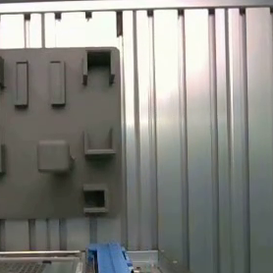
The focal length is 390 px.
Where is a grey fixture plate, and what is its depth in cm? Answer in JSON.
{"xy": [38, 130], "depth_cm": 49.5}
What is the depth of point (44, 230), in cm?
50.6
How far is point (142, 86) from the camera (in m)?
0.503
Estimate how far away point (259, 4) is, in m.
0.497
